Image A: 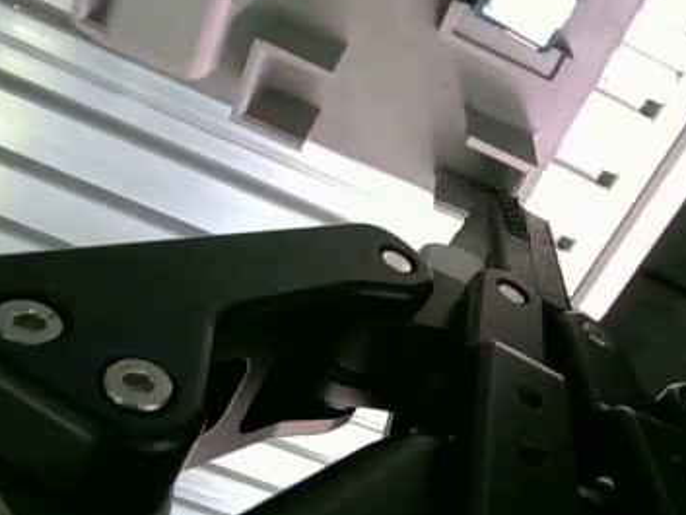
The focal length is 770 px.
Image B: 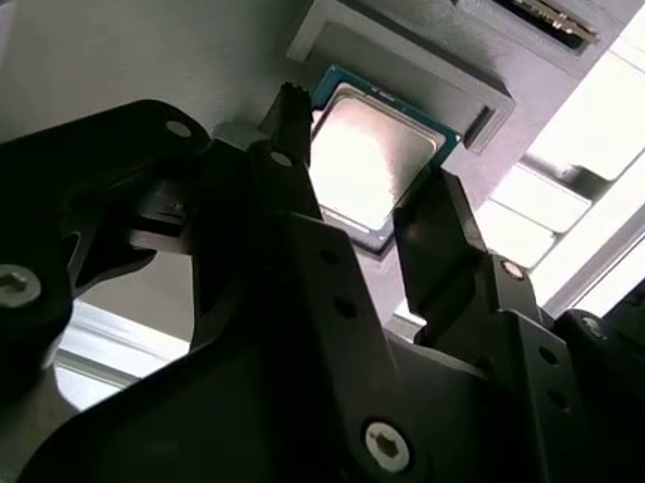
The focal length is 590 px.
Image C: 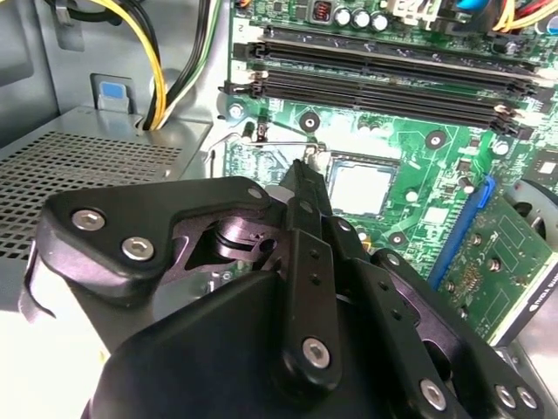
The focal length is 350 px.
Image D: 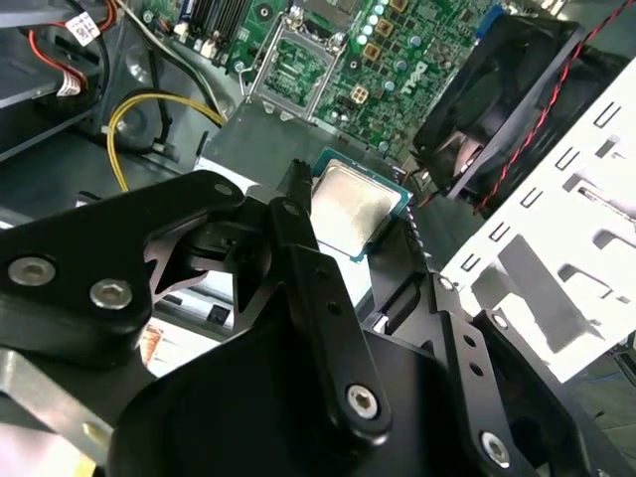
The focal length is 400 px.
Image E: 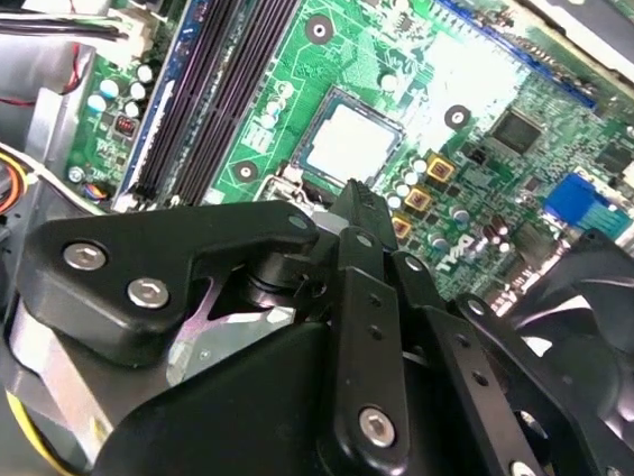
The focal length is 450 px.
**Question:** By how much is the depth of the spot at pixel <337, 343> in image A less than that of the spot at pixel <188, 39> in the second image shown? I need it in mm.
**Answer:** 40

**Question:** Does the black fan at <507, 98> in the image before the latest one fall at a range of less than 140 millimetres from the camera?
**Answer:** No.

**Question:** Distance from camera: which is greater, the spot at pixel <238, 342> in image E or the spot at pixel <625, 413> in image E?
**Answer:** spot at pixel <238, 342> in image E

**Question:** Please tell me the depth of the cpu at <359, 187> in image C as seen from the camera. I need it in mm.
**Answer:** 218

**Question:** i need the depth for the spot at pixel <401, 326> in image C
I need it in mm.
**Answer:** 82

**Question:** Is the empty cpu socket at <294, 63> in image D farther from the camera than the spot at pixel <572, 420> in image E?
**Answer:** Yes.

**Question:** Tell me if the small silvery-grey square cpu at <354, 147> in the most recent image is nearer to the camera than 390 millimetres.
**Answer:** Yes.

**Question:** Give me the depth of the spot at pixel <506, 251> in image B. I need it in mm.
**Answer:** 201

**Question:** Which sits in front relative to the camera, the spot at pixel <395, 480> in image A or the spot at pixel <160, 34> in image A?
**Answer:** spot at pixel <395, 480> in image A

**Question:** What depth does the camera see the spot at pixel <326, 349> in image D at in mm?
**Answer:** 70

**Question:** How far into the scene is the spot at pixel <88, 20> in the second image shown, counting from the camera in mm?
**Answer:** 149

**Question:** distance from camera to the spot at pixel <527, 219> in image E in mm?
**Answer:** 235

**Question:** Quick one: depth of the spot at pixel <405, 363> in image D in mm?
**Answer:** 87

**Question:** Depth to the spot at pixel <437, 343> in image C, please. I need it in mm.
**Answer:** 102

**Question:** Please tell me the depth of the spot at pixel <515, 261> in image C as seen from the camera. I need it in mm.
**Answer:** 176

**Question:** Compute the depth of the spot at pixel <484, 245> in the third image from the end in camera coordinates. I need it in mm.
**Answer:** 203

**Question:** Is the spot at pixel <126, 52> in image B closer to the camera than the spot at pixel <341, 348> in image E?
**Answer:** No.

